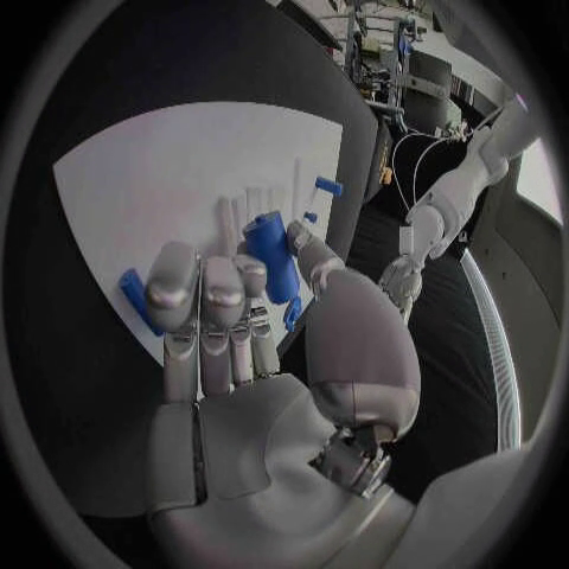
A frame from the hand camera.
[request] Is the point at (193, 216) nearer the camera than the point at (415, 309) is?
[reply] Yes
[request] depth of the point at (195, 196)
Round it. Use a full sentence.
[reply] Along the camera's viewing axis, the point at (195, 196) is 11 cm out.
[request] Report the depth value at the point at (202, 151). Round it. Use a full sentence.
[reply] The range from the camera to the point at (202, 151) is 10 cm.
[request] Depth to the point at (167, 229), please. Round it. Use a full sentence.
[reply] The estimated depth of the point at (167, 229) from the camera is 10 cm.
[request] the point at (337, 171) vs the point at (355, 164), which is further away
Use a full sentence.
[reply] Between the point at (337, 171) and the point at (355, 164), the greater distance from the camera belongs to the point at (355, 164).
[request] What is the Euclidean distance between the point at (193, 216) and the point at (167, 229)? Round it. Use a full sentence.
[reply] Taking depth into account, the point at (193, 216) and the point at (167, 229) are 2 cm apart.
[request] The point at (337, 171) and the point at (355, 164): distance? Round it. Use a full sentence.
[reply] A string stretched from the point at (337, 171) to the point at (355, 164) would measure 14 cm.
